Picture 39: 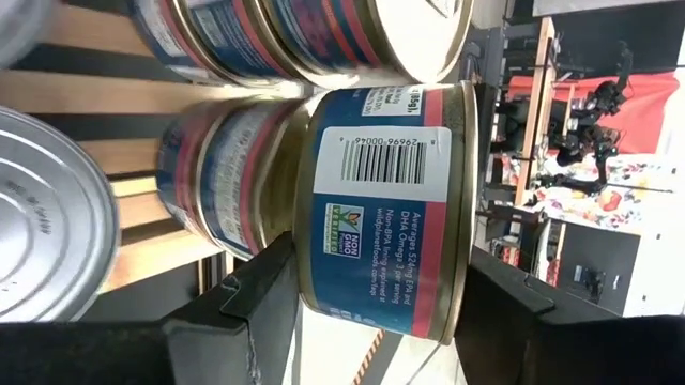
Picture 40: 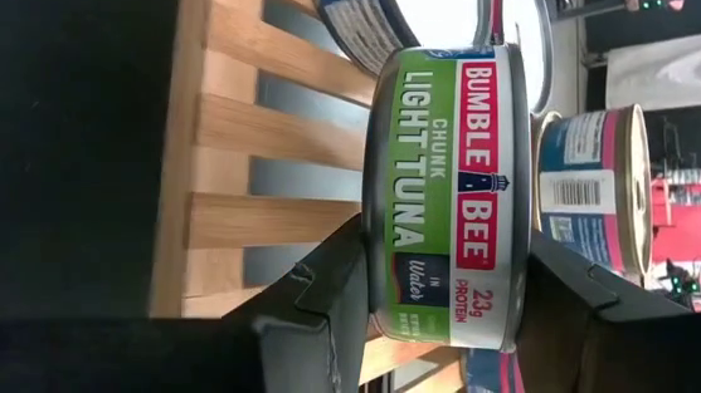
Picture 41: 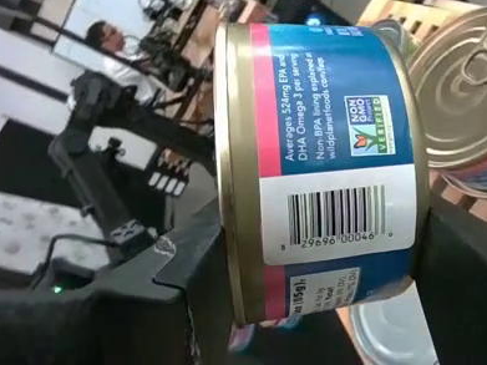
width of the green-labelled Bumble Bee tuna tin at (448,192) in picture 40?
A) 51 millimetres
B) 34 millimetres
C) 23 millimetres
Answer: B
